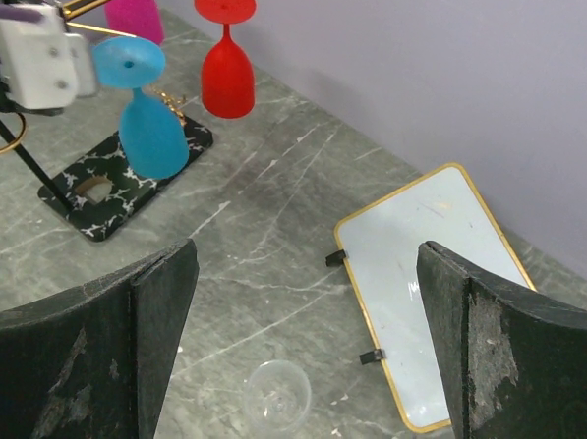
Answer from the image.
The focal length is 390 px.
To center on the red goblet, the arm must translate left.
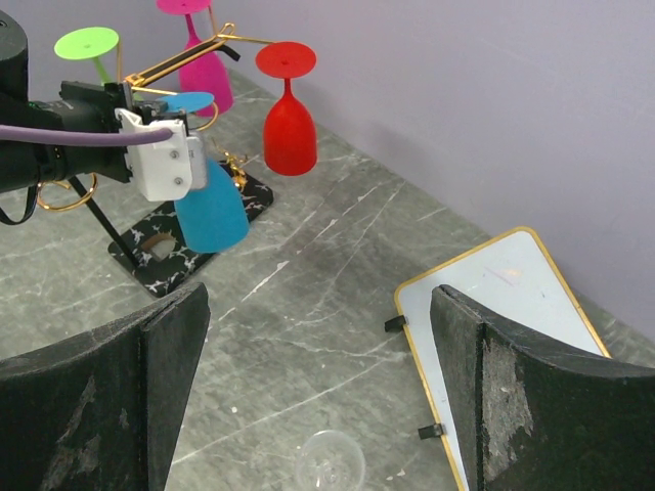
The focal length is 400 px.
To center on the red goblet @ (290, 130), the arm must translate left.
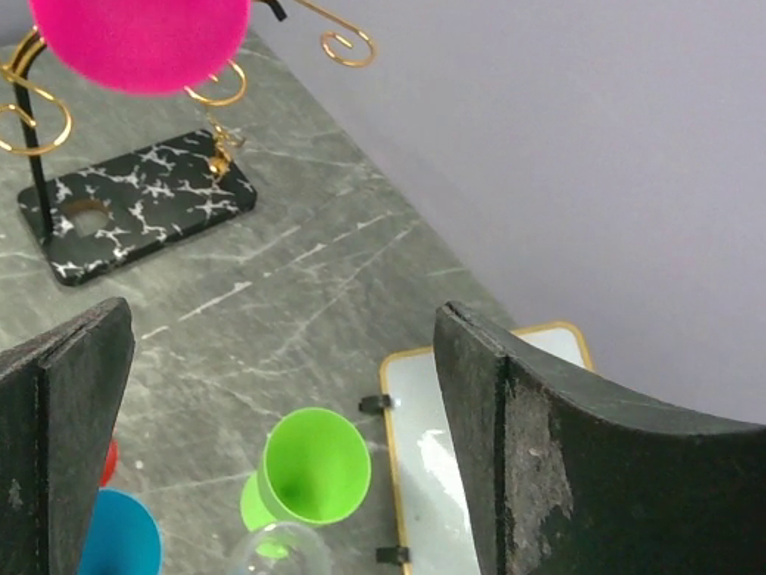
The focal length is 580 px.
To center on the blue bowl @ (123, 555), the arm must translate left.
